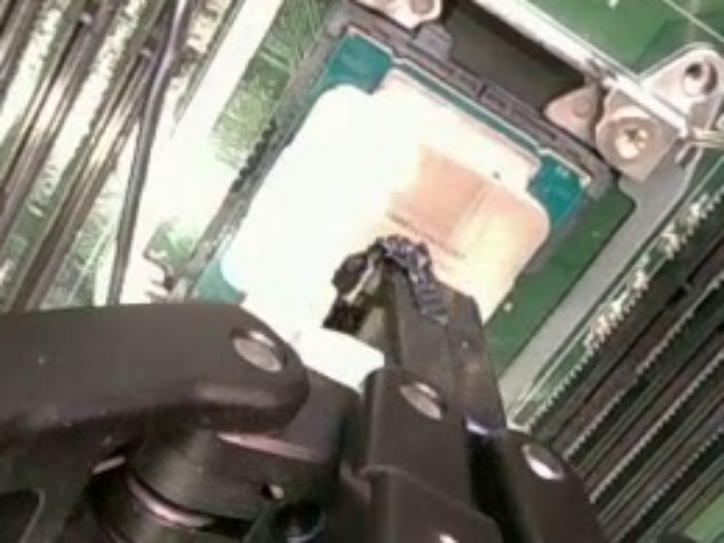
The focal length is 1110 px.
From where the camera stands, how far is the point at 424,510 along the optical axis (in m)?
0.099

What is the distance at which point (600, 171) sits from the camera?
0.181 metres

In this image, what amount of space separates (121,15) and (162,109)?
0.62 inches

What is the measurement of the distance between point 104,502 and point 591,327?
109mm

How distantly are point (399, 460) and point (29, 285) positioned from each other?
4.13 inches

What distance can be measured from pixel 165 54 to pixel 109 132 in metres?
0.016

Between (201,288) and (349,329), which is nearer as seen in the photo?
(349,329)

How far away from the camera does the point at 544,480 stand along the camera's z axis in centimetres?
12.8

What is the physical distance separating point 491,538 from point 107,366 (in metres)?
0.039

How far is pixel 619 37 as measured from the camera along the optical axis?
17.7 cm

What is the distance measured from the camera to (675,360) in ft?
0.645

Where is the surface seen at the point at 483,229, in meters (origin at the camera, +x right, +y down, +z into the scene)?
(0.019, -0.006, 0.181)

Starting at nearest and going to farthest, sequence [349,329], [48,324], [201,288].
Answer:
[48,324]
[349,329]
[201,288]

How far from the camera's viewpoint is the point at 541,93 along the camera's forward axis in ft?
0.586

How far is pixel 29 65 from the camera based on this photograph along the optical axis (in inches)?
6.93

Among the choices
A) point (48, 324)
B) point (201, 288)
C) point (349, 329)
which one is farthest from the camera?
point (201, 288)

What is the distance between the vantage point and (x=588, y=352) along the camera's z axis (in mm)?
197

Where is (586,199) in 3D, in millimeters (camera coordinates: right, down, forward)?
(36, -11, 182)

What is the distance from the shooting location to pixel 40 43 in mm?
175

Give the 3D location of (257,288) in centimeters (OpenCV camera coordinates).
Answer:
(-1.8, 0.3, 18.5)

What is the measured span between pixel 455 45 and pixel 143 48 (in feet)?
0.159

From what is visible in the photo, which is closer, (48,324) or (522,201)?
(48,324)

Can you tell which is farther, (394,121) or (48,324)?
(394,121)
